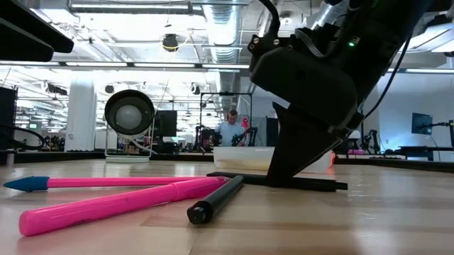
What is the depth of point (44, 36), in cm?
19.6
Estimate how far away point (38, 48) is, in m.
0.159
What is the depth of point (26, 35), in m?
0.153
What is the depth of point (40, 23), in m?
0.192
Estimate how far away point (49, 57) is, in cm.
16.4
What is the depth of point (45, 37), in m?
0.196
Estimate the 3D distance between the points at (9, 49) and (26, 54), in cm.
0.9
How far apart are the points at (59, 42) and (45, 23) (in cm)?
1.7
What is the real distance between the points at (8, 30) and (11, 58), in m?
0.018
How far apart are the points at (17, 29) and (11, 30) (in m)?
0.004
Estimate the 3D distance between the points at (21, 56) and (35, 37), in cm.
1.5
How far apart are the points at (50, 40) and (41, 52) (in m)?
0.048
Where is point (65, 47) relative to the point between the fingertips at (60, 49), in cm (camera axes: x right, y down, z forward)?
-0.9, -0.7, 1.8
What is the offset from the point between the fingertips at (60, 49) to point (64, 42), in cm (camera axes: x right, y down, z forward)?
-0.8, -1.1, 1.6
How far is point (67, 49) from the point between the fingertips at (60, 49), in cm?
2.1
